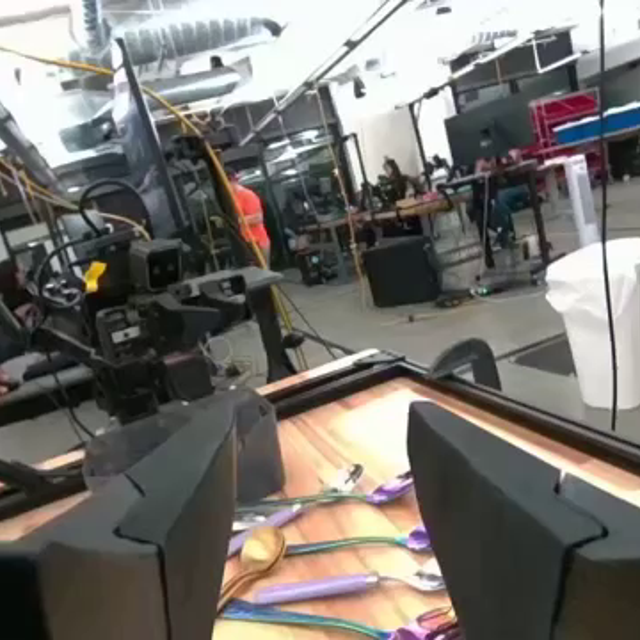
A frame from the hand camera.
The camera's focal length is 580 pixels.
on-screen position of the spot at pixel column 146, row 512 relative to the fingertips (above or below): Below.
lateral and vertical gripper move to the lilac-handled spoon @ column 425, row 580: Right by 9 centimetres / down by 26 centimetres.
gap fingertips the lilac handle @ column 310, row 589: 36 centimetres.
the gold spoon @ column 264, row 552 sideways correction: Left by 2 centimetres.
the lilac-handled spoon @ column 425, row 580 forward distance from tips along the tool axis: 22 centimetres.
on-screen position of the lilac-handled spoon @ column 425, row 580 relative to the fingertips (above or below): Below.
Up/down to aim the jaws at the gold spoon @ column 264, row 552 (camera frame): Down.
